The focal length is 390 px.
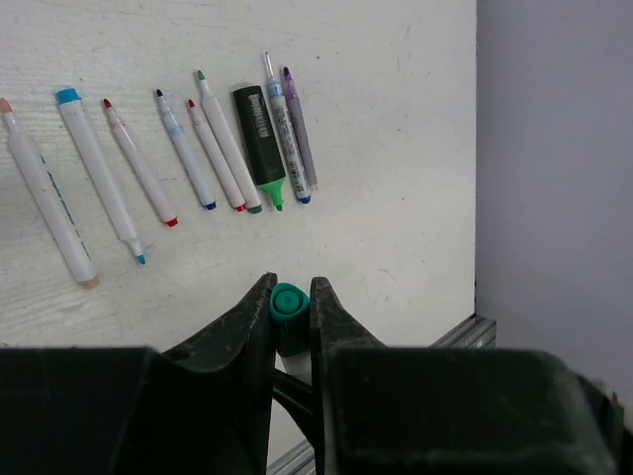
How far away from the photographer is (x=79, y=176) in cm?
23.3

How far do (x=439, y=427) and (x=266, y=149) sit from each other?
0.952ft

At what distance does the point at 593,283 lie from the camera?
56.1 cm

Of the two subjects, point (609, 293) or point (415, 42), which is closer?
point (415, 42)

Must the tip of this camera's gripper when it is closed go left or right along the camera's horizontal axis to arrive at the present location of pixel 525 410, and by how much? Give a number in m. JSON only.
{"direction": "right", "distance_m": 0.023}

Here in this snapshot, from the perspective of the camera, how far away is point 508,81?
0.57 metres

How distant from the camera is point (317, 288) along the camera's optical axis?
125 millimetres

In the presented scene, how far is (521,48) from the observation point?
1.795ft

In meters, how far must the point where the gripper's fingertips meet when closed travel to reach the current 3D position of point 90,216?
0.16

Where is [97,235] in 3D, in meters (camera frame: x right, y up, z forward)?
(-0.134, 0.004, 0.243)

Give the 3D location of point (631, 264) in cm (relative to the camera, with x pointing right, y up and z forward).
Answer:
(43.9, -3.2, 52.3)

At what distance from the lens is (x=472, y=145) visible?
1.820 ft

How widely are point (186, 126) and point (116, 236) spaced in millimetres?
89

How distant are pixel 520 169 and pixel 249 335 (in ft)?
2.03

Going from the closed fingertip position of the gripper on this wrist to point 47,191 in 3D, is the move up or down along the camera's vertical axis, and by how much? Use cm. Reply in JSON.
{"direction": "up", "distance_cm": 4.4}

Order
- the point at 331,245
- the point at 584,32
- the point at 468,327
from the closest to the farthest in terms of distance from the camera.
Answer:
the point at 331,245
the point at 584,32
the point at 468,327

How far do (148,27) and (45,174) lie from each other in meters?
0.12

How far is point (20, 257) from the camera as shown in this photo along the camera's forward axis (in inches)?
8.59

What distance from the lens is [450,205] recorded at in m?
0.53

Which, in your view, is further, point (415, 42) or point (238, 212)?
point (415, 42)

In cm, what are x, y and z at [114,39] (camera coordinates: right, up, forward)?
(-12.0, 12.4, 23.6)

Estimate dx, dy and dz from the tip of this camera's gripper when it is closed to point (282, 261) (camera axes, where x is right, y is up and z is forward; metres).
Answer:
(-0.019, -0.002, 0.198)

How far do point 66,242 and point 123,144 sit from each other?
0.07 meters

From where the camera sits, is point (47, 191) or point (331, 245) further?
point (331, 245)

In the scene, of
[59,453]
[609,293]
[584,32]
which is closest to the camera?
[59,453]

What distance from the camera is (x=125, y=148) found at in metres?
0.24

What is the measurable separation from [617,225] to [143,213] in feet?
1.94
